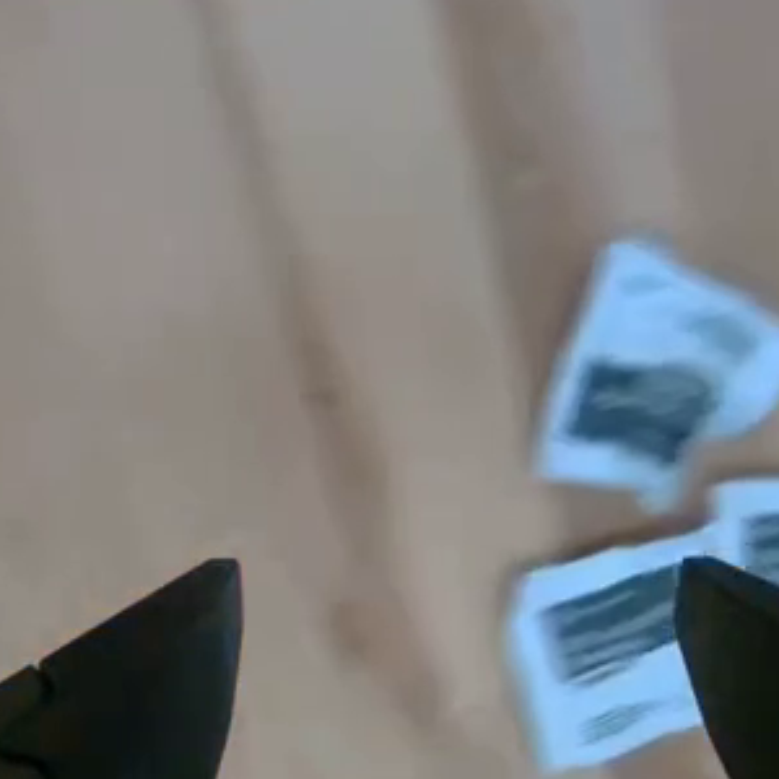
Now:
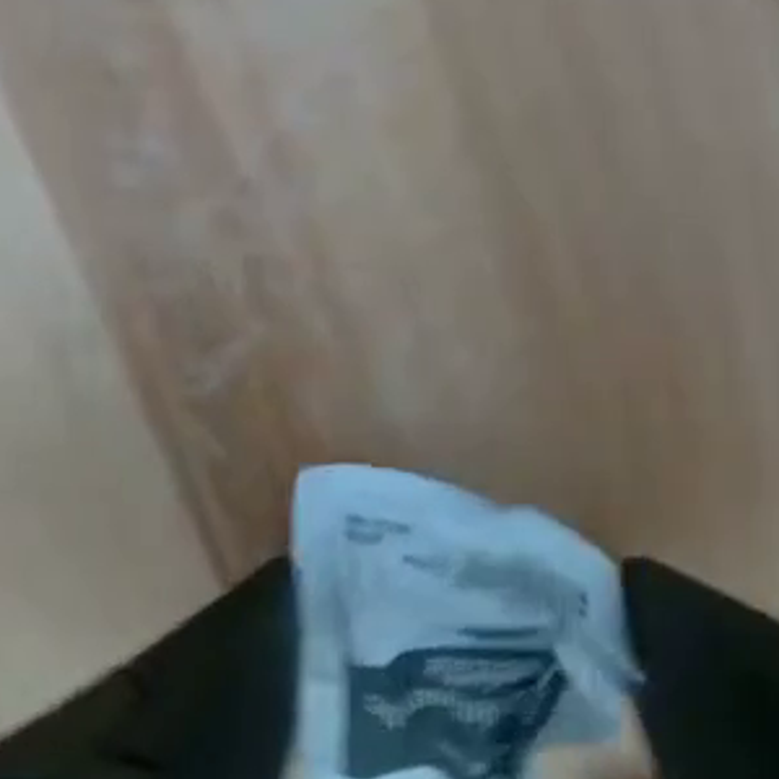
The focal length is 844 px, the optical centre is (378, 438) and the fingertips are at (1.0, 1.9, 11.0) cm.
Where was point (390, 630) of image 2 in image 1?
[627, 348]
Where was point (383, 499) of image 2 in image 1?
[653, 269]
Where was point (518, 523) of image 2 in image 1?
[729, 295]
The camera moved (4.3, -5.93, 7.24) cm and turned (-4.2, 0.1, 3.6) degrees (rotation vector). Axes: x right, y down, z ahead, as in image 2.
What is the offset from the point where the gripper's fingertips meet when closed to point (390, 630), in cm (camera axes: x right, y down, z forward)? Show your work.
Match in image 1: (627, 348)
Lens distortion: small
Without the rotation = (627, 348) rotated by (4.2, -0.1, -3.6) degrees = (620, 269)
Parallax in y = 269 - 630 = -361 px
Pixels from centre = 269 - 438 = -169 px
Depth = (focal length * move down - pixels from centre * move ahead) / parallax = (844 * (-5.93) - (-169) * 7.24) / (-361) = (-5004.92 - (-1223.56)) / (-361) = -3781.36 / (-361) = 10.5 cm
Right of the camera = (x - centre x) * depth / focal length = (390 - 378) * 10.5 / 844 = 0.1 cm
Down from the camera = (y - centre y) * depth / focal length = (630 - 438) * 10.5 / 844 = 2.4 cm
From the fingertips = (right, down, depth) - fingertips = (0.1, 2.4, 10.5) - (1.0, 1.9, 11.0) = (-0.9, 0.5, -0.5) cm
Is that point where the fingertips would close? yes
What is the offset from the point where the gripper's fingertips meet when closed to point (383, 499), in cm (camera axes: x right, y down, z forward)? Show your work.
Match in image 1: (653, 269)
Lens distortion: small
Without the rotation = (653, 269) rotated by (4.2, -0.1, -3.6) degrees = (643, 186)
Parallax in y = 186 - 499 = -313 px
Pixels from centre = 186 - 438 = -252 px
Depth = (focal length * move down - pixels from centre * move ahead) / parallax = (844 * (-5.93) - (-252) * 7.24) / (-313) = (-5004.92 - (-1824.48)) / (-313) = -3180.44 / (-313) = 10.2 cm
Right of the camera = (x - centre x) * depth / focal length = (383 - 378) * 10.2 / 844 = 0.1 cm
Down from the camera = (y - centre y) * depth / focal length = (499 - 438) * 10.2 / 844 = 0.7 cm
From the fingertips = (right, down, depth) - fingertips = (0.1, 0.7, 10.2) - (1.0, 1.9, 11.0) = (-0.9, -1.2, -0.8) cm
Is that point where the fingertips would close? maybe
